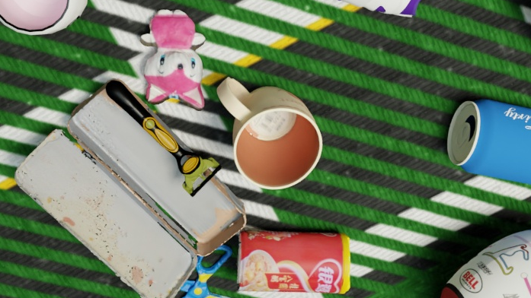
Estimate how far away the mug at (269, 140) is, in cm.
69.5
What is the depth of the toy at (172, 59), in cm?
69.9
